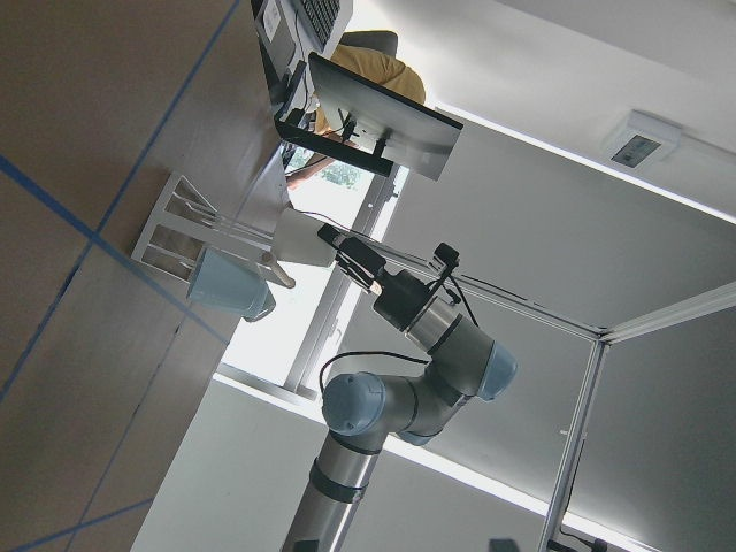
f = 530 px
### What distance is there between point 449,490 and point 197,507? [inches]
43.8 inches

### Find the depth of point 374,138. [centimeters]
127.9 centimeters

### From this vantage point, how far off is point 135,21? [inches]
20.9 inches

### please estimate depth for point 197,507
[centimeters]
233.9 centimeters

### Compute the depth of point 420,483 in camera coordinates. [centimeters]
239.1 centimeters

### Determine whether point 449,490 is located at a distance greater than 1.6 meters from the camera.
Yep

